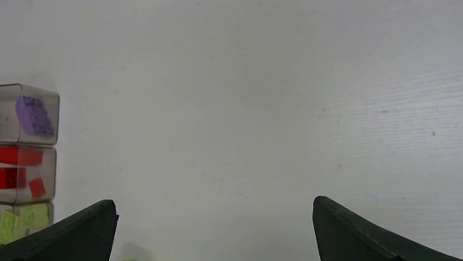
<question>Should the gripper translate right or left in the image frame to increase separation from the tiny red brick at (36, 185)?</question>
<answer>Right.</answer>
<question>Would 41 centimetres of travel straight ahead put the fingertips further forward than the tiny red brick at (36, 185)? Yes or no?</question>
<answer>Yes.</answer>
